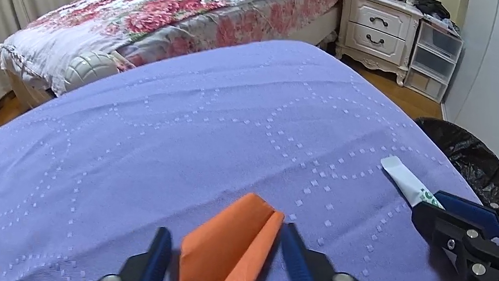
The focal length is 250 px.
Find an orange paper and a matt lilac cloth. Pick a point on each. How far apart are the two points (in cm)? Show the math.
Orange paper: at (223, 255), depth ≈ 10.8 cm
Matt lilac cloth: at (69, 189), depth ≈ 15.5 cm
Gap in the image plane ≈ 11.5 cm
Depth gap = 15.5 - 10.8 = 4.7 cm
Straight-line distance = sqrt(gap in the image plane^2 + depth gap^2) = sqrt(11.5^2 + 4.7^2) = 12.4 cm
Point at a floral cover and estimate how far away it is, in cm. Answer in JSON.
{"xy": [178, 9], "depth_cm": 47.4}
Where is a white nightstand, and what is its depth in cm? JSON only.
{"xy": [377, 25], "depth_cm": 116.6}
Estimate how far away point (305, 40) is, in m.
1.022
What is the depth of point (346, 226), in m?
0.124
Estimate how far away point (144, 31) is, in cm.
41.0
